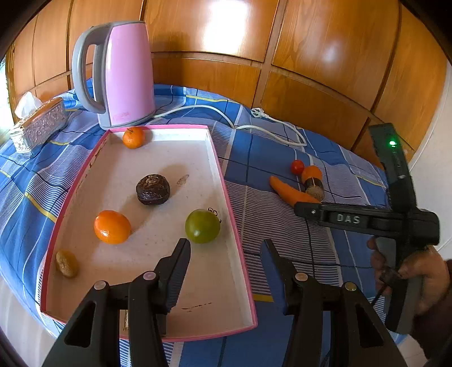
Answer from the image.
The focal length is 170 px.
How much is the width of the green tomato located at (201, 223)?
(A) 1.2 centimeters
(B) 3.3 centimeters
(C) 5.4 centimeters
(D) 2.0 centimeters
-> (B)
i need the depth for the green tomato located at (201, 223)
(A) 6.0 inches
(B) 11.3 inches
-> (A)
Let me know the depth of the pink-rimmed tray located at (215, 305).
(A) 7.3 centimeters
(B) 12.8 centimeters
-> (B)
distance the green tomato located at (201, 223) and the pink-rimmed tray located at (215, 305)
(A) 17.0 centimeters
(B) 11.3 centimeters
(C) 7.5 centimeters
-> (C)
